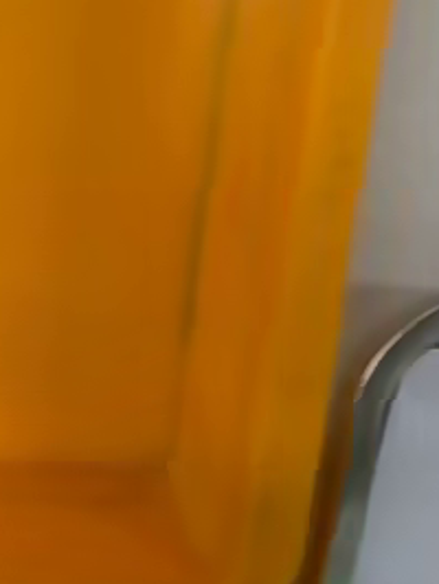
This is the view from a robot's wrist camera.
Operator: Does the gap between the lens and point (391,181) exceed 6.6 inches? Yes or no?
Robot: Yes.
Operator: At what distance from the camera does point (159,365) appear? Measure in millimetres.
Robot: Its depth is about 278 millimetres.
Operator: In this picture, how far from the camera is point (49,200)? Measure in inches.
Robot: The depth is 10.1 inches.
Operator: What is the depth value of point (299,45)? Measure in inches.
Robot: Approximately 8.3 inches.
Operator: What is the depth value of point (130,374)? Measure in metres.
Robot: 0.276 metres from the camera.
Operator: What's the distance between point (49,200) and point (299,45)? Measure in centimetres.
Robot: The distance is about 9.0 centimetres.
